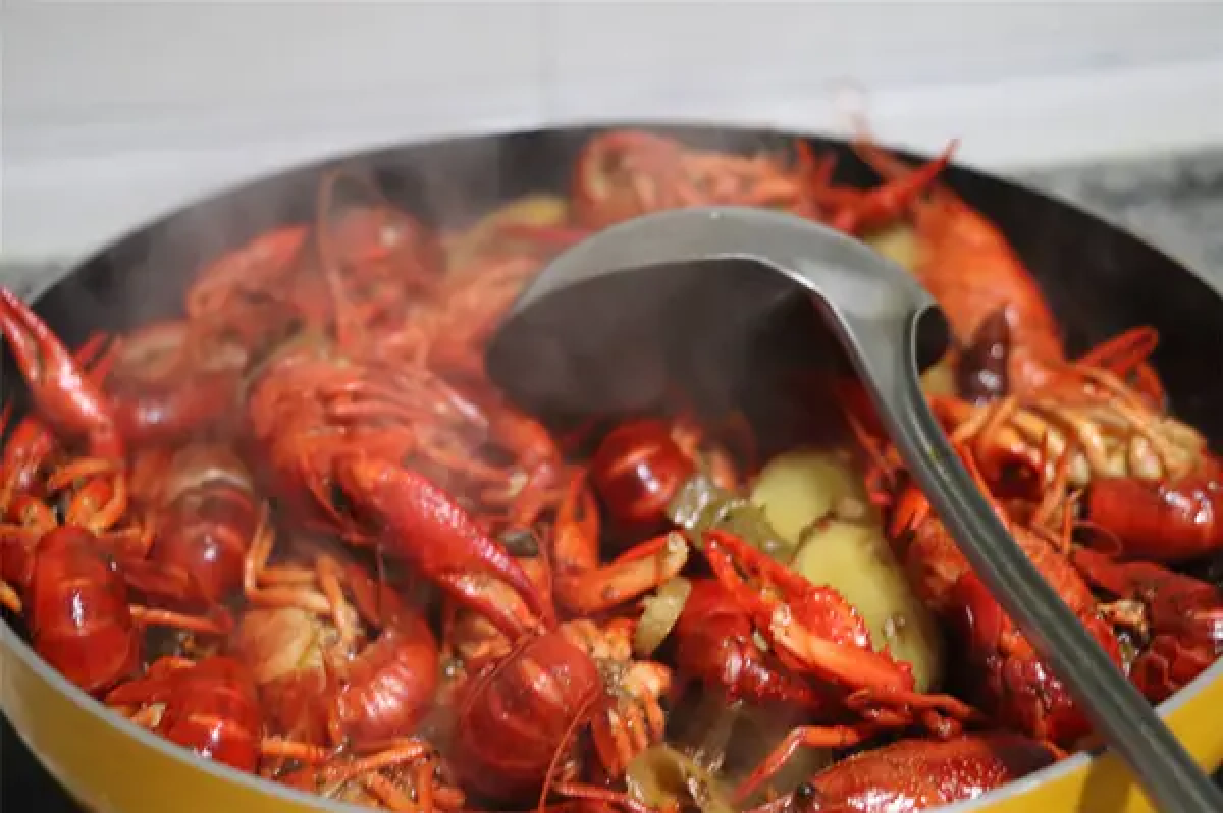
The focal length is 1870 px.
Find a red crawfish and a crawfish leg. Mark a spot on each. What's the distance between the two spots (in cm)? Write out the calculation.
Red crawfish: pixel (206, 712), depth ≈ 33.0 cm
Crawfish leg: pixel (802, 742), depth ≈ 32.4 cm
Offset in the image plane ≈ 10.5 cm
Depth offset = 33.0 - 32.4 = 0.6 cm
Distance = √(offset in the image plane² + depth offset²) = √(10.5² + 0.6²) = 10.5 cm
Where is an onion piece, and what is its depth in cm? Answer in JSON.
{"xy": [661, 616], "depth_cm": 34.5}
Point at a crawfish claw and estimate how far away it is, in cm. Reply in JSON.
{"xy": [439, 538], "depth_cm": 35.2}
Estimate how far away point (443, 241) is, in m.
0.44
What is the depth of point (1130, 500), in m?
0.37
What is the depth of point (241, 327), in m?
0.40
